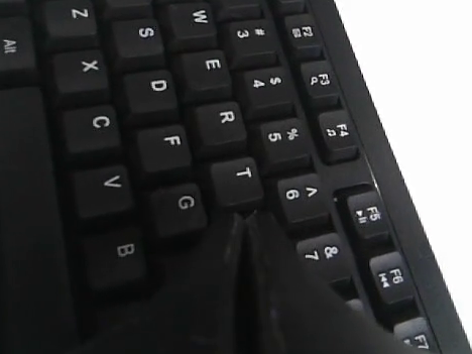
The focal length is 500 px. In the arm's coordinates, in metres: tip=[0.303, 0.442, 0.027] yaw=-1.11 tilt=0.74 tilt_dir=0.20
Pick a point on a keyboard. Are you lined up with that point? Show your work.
Keyboard: pixel (135, 77)
Where the gripper would land if lowered straight down: (227, 279)
Error right in the picture ~ -0.029 m
Error up in the picture ~ 0.059 m
Picture right, in the arm's axes = (cos(yaw), sin(yaw)) = (cos(-1.11), sin(-1.11)) = (0.445, -0.896)
Picture up, in the arm's axes = (-sin(yaw), cos(yaw)) = (0.896, 0.445)
Move = error right * picture right + error up * picture up = -0.029 * (0.445, -0.896) + 0.059 * (0.896, 0.445) = (0.040, 0.052) m
Target = tip + move = (0.303, 0.442) + (0.040, 0.052) = (0.343, 0.494) m
Distance to move = sqrt(0.040**2 + 0.052**2) = 0.066 m
Lined up (within 0.02 m)? 0.066 >= 0.02, so no
